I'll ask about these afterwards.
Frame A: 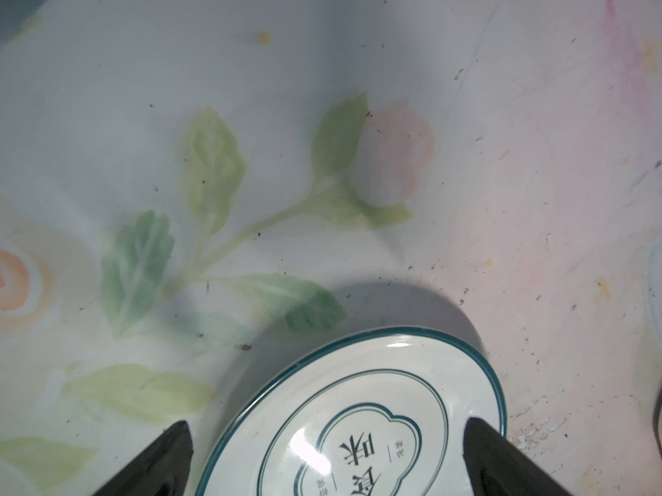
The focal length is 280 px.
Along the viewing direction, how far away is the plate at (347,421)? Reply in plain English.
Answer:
About 0.150 metres from the camera.
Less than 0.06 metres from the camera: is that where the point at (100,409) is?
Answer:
No
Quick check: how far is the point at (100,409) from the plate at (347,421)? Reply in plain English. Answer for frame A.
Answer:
Best guess: 0.116 metres.
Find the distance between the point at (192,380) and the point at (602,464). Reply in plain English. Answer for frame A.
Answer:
Around 0.368 metres, point to point.
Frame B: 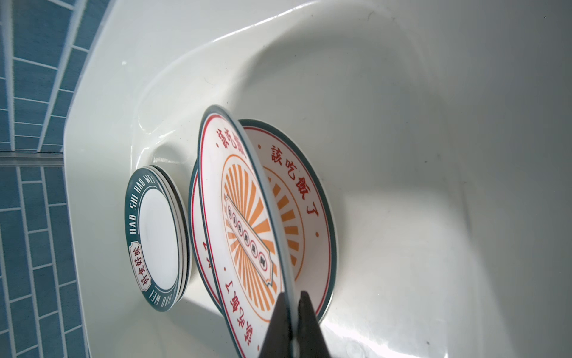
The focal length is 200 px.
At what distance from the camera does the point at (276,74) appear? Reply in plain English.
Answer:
0.154 metres, roughly.
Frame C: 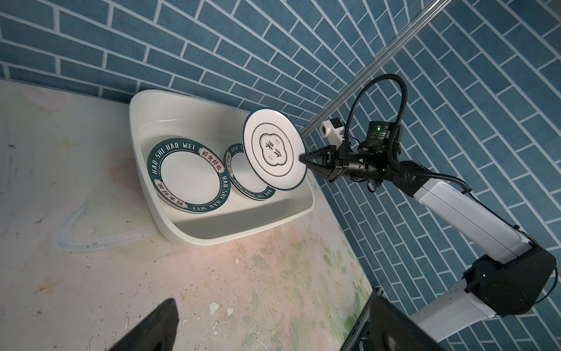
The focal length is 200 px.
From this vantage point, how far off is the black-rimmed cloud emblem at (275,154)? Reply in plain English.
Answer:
Somewhere near 0.426 metres.
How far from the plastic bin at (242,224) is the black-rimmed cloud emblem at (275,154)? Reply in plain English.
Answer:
Roughly 0.187 metres.
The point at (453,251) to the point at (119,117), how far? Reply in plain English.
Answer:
Approximately 1.012 metres.
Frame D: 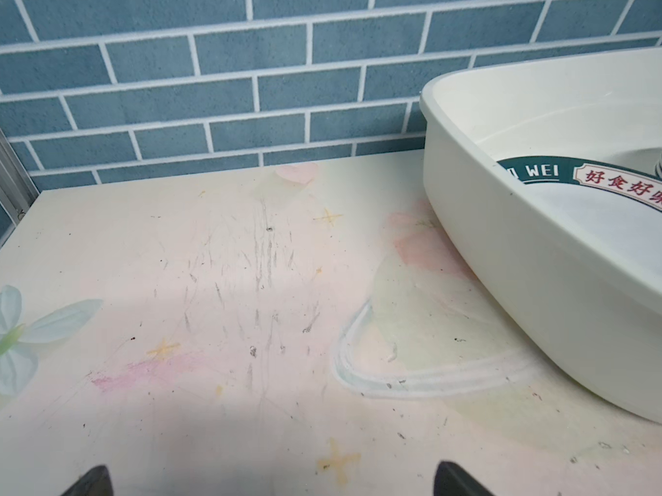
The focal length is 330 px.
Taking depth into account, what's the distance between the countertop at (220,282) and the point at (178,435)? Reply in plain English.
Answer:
I'd say 0.119 metres.
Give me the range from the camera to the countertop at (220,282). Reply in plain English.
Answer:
Approximately 0.264 metres.
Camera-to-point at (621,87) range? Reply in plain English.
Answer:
About 0.410 metres from the camera.
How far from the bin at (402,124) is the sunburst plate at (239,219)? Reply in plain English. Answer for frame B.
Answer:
approx 0.125 metres
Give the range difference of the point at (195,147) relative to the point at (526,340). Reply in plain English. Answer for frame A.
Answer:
That's about -0.078 metres.
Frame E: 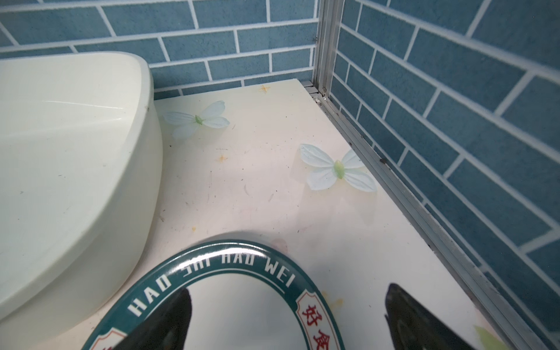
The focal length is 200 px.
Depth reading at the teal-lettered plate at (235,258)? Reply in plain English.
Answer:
0.180 metres or so.
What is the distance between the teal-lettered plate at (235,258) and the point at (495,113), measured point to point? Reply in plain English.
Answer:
About 0.277 metres, straight-line.
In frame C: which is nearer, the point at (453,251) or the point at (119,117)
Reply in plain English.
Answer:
Pretty sure it's the point at (119,117).
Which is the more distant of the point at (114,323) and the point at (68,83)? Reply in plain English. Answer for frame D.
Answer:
The point at (68,83) is deeper.
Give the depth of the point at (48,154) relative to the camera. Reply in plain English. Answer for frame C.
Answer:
Looks like 0.315 metres.
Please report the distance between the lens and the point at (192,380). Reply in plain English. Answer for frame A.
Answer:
I'd say 0.124 metres.
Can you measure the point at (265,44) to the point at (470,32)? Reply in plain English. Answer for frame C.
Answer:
They're about 0.618 metres apart.
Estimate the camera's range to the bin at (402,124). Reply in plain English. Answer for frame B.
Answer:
Maybe 0.114 metres.
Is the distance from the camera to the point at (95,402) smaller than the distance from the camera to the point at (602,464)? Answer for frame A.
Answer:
Yes
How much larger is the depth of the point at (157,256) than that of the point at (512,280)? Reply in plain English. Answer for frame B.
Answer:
I'd say 0.206 metres.
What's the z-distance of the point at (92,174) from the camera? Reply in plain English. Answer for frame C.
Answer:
It's 0.340 metres away.
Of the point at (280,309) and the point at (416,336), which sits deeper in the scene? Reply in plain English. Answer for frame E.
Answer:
The point at (280,309) is the farther one.
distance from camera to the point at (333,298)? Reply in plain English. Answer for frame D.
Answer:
Depth: 0.258 metres.
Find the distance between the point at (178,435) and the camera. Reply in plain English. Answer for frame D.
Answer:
Maybe 0.171 metres.
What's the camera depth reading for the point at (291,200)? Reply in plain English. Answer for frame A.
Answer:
Approximately 0.126 metres.
